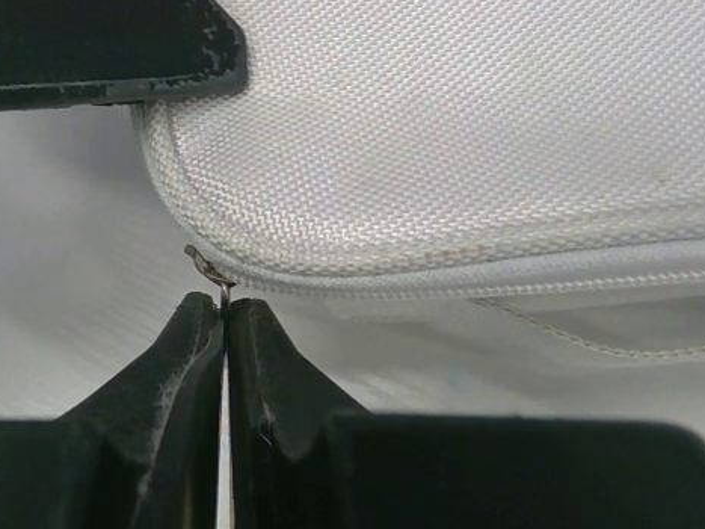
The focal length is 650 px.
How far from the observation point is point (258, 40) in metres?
0.14

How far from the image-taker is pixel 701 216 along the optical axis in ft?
0.38

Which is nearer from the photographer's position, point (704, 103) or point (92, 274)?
point (704, 103)

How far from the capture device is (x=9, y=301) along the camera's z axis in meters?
0.21

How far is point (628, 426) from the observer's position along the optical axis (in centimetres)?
3.8

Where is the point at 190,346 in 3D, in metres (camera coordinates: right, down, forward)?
(-0.028, 0.014, 0.109)

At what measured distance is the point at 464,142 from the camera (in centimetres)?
12.7

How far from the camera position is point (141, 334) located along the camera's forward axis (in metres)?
0.20

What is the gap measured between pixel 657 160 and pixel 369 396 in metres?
0.11

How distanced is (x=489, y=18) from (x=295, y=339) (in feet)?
0.37

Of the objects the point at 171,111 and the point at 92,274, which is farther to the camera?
the point at 92,274

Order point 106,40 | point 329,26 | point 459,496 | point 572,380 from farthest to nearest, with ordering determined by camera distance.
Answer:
point 572,380
point 329,26
point 106,40
point 459,496

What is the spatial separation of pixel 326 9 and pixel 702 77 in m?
0.07

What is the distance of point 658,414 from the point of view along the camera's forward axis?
20.1cm

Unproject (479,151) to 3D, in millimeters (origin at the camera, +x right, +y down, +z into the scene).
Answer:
(23, -21, 126)

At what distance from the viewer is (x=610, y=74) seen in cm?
12.5

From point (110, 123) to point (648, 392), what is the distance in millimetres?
190

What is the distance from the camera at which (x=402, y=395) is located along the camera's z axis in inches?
7.92

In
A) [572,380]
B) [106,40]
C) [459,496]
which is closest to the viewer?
[459,496]

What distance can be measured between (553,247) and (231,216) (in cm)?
5.8

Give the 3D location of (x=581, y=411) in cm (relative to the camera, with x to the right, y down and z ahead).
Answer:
(6.4, 4.2, 20.1)

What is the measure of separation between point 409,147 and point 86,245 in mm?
131
